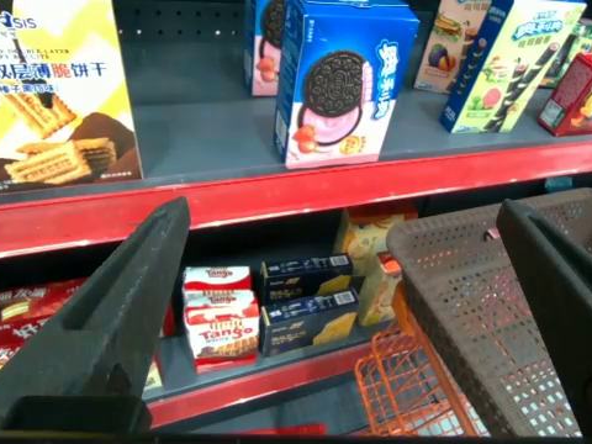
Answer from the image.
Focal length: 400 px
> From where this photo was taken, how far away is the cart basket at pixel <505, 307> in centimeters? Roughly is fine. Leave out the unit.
53
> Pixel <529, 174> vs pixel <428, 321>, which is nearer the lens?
pixel <428, 321>
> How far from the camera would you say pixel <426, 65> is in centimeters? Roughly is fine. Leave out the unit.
53
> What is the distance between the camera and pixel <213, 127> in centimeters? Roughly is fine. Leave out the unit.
42
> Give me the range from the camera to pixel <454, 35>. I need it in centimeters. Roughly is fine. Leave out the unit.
49
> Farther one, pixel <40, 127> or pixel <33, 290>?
pixel <33, 290>
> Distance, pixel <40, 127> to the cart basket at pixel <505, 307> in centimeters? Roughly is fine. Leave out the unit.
55
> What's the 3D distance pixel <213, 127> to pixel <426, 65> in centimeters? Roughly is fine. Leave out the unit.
30
